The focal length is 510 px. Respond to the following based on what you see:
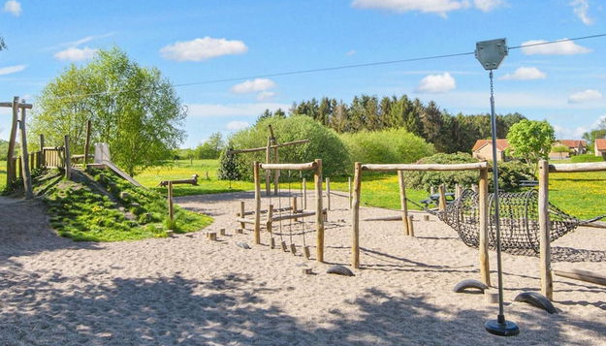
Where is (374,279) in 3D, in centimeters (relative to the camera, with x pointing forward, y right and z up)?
(906, 129, -191)

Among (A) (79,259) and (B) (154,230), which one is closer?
(A) (79,259)

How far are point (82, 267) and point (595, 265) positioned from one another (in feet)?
32.9

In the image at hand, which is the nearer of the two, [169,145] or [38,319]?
[38,319]

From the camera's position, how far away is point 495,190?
582 cm

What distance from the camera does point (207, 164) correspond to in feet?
233

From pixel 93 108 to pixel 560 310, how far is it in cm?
2437

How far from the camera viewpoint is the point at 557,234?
9.89 meters

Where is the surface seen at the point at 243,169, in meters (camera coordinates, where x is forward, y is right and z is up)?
(38.85, -4.55, 0.30)

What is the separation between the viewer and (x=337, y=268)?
9.39m

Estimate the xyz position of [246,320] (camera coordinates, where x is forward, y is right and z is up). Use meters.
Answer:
(6.93, -0.77, -2.02)

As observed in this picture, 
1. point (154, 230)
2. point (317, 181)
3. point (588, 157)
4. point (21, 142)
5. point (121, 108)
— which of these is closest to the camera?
point (317, 181)

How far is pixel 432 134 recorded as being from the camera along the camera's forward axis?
2683 inches

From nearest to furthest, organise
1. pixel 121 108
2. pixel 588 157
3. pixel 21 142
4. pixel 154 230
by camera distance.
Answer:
pixel 154 230, pixel 21 142, pixel 121 108, pixel 588 157

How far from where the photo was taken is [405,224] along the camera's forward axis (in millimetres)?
13681

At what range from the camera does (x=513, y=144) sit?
6183 cm

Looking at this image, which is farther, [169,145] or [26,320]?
[169,145]

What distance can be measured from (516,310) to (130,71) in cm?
2429

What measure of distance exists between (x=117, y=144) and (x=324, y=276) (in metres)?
19.7

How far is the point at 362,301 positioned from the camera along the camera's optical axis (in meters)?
7.71

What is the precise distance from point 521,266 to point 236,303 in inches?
231

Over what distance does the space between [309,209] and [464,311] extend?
1243 centimetres

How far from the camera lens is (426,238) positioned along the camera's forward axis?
43.1 feet
